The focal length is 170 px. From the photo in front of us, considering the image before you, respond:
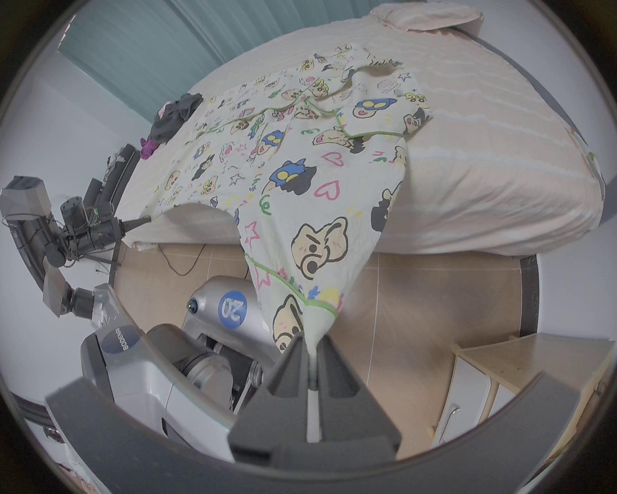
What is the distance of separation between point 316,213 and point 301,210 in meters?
0.014

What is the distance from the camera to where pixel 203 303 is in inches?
16.25

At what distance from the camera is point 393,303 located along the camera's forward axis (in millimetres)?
493

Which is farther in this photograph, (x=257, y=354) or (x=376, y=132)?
(x=257, y=354)

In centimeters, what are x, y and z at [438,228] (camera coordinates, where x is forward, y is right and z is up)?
(22.2, 20.6, 2.9)

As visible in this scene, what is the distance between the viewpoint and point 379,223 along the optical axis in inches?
4.35

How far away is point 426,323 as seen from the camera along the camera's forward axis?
43.9cm

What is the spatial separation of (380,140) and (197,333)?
2.044ft

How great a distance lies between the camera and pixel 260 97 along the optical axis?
30.4 centimetres

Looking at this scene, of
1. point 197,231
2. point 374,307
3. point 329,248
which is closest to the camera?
point 329,248

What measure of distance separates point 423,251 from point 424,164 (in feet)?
0.665

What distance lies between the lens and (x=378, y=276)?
1.738 feet

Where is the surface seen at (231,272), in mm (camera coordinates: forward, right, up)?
(736, -363, -120)

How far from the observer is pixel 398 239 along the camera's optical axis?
0.278 m

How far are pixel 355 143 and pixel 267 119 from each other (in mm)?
173

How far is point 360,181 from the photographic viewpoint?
0.419 feet

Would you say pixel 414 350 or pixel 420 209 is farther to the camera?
pixel 414 350

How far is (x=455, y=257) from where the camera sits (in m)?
0.453

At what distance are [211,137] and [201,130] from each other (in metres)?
0.131

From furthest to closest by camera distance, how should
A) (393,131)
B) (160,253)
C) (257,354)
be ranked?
1. (160,253)
2. (257,354)
3. (393,131)

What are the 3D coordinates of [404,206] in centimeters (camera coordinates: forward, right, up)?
(20.0, 12.8, 5.4)

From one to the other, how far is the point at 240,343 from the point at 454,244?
0.509 m
